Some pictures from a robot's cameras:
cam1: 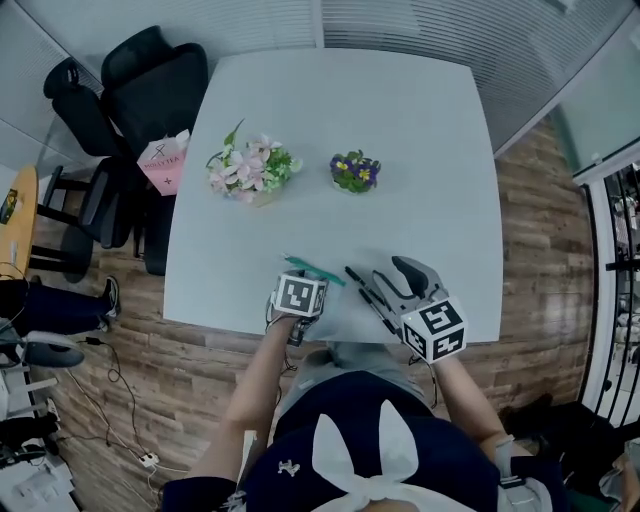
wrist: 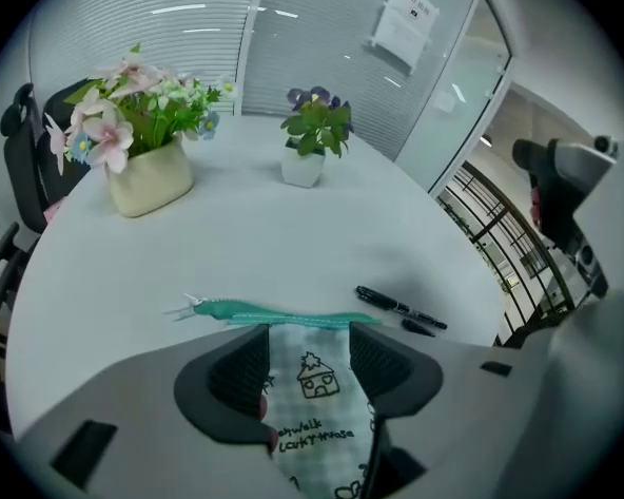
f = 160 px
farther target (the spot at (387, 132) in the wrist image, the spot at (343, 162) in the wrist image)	The spot at (387, 132) in the wrist image.
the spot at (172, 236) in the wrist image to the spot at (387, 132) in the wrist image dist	1.211 m.
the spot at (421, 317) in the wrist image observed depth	0.163 m.
